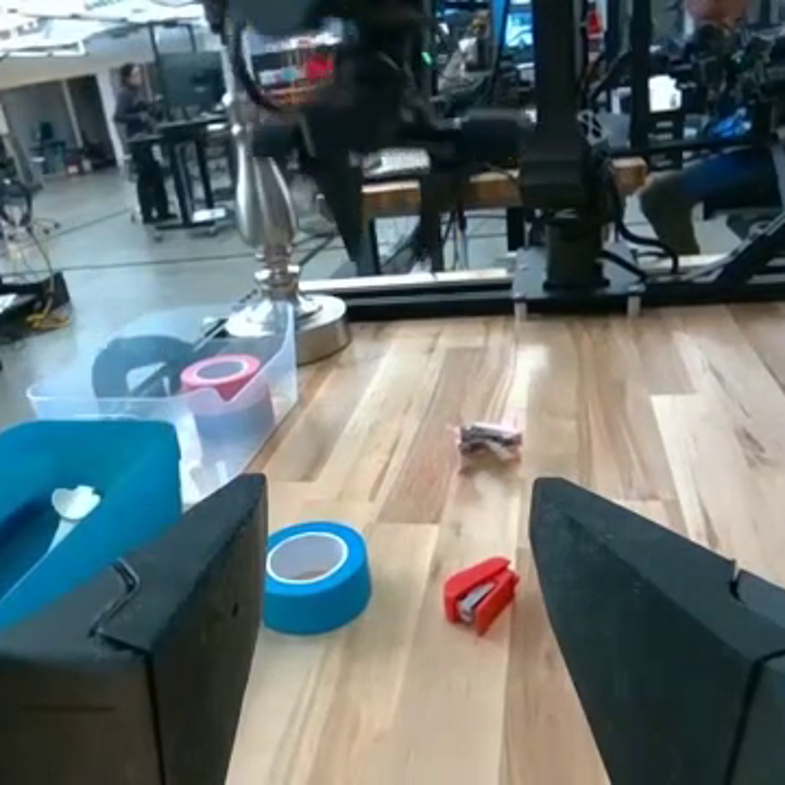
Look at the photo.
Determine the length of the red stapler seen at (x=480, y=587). 42 millimeters
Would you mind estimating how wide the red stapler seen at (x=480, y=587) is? 27 millimeters
